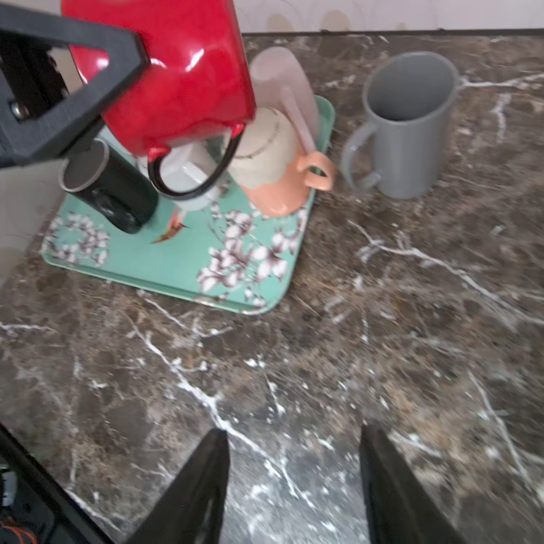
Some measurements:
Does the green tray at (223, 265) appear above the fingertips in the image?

Yes.

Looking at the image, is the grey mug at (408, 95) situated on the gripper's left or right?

Right.

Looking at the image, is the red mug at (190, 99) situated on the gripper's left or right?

Left.

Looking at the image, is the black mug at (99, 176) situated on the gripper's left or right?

Left.

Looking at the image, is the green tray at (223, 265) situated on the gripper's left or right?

Left.

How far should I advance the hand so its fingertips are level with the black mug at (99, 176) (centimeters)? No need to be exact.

Roughly 34 centimeters.

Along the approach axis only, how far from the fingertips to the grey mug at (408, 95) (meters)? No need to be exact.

Roughly 0.29 meters.

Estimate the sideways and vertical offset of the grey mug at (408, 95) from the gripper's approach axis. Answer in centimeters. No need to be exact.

Right by 12 centimeters / up by 10 centimeters.

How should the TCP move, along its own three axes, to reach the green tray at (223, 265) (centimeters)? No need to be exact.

Left by 9 centimeters / down by 9 centimeters / forward by 30 centimeters.

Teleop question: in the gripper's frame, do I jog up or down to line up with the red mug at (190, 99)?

Up.

